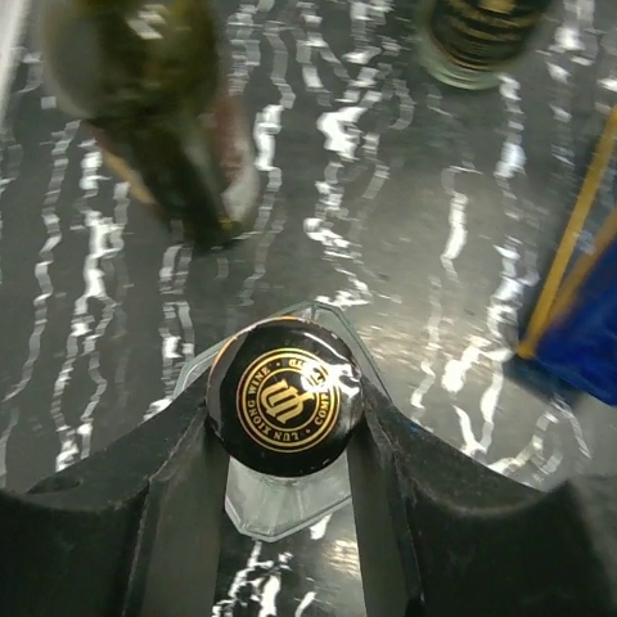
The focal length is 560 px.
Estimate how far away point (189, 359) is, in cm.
38.1
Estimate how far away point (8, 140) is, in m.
0.415
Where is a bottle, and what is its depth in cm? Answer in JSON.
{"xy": [474, 31], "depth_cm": 34.5}
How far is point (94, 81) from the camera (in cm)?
21.1
